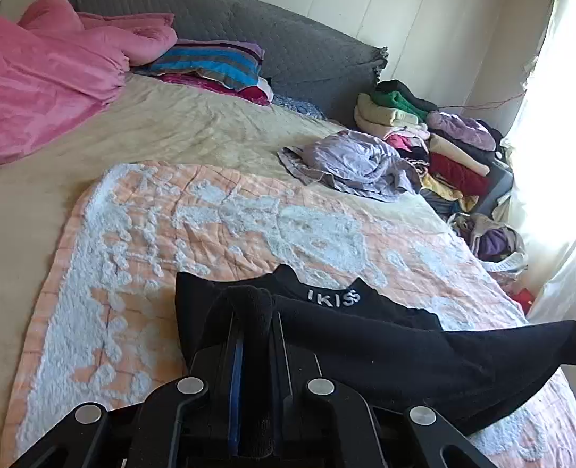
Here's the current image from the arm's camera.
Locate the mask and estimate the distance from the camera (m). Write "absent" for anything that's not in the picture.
absent
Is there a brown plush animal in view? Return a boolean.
False
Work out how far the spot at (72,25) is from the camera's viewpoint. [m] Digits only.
0.908
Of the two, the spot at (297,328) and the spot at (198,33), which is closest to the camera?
spot at (297,328)
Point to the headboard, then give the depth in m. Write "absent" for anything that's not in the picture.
(243,28), 1.727 metres
